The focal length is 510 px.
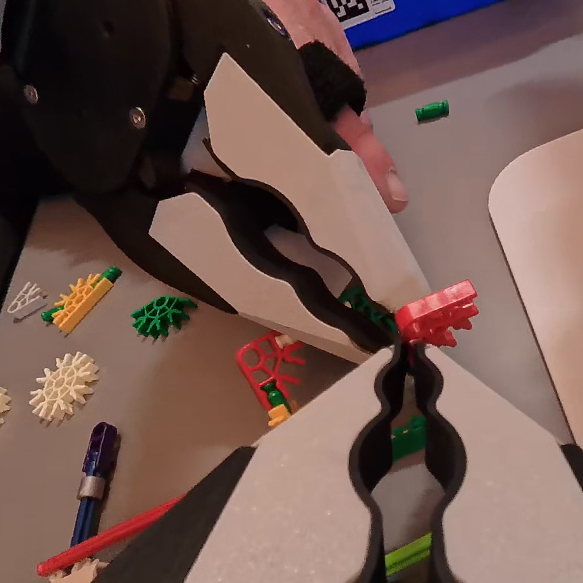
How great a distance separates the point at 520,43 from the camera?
0.294m

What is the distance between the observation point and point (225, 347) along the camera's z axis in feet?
0.855

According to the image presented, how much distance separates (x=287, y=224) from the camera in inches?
8.73

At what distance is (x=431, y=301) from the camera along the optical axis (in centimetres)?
14.3

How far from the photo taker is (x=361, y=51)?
36.9 centimetres

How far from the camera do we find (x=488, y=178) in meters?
0.243

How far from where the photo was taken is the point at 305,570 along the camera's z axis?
0.218ft

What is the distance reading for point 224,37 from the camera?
0.169 m
